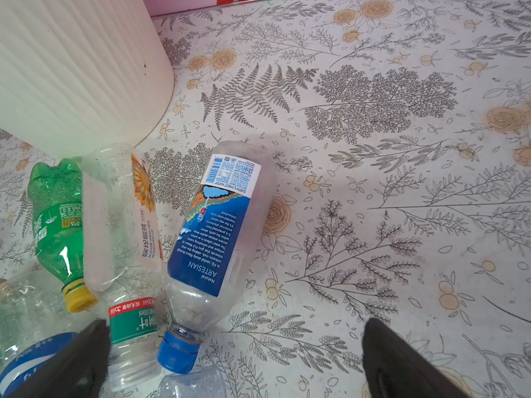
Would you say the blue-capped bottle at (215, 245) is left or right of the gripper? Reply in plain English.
The side of the gripper that the blue-capped bottle at (215, 245) is on is the left.
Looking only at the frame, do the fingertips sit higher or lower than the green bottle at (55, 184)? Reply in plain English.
The fingertips are lower in the frame.
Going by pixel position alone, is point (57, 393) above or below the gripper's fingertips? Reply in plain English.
In the camera image, point (57, 393) is below the gripper's fingertips.
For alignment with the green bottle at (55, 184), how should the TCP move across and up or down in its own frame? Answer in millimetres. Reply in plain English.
The in-plane displacement from the gripper axis to the green bottle at (55, 184) amounts to 194 millimetres to the left and 38 millimetres down.
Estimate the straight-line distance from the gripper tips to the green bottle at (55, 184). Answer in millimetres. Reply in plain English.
The green bottle at (55, 184) lies roughly 278 millimetres from the fingertips.
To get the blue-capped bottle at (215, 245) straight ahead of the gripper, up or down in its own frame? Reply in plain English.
In the gripper's frame, the vertical direction toward the blue-capped bottle at (215, 245) is down.
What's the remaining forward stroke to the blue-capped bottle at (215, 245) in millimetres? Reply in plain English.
The forward offset of the blue-capped bottle at (215, 245) from the gripper's fingertips along the tool axis is 100 millimetres.
